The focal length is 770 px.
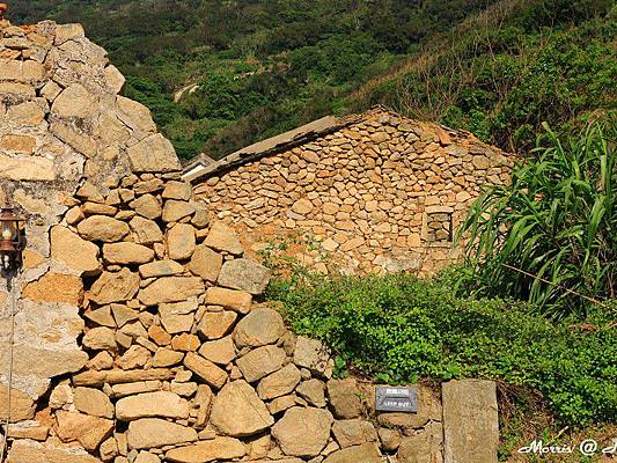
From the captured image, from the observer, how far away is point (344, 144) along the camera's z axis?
46.4ft

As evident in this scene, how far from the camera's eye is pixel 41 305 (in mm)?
5708

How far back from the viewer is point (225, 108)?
36728 millimetres

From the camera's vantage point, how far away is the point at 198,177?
13.3 m

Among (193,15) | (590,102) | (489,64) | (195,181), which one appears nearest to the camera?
(195,181)

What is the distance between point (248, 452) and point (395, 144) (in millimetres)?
9281

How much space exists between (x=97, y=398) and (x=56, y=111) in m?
2.27

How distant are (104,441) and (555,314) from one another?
374 cm

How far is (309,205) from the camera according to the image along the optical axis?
13.8m

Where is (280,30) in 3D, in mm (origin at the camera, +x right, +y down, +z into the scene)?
(-1799, -13007, 49754)

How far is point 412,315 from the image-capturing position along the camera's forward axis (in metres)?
6.03

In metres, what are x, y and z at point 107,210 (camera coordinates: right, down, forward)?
(-1.57, -0.17, 6.00)

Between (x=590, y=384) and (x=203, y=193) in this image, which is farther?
(x=203, y=193)

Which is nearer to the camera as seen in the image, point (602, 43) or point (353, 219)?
point (353, 219)

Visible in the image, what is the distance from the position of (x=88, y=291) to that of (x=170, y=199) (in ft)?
3.13

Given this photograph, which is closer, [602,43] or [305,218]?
[305,218]

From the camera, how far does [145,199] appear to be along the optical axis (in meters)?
6.08

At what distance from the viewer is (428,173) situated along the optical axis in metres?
14.1

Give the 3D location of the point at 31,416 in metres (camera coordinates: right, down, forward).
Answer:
(-1.99, 1.33, 5.53)

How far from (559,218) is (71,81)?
419 cm

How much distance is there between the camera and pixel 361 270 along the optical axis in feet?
42.1

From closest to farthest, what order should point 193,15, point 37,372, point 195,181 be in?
point 37,372
point 195,181
point 193,15

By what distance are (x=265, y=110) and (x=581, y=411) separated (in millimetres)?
26399
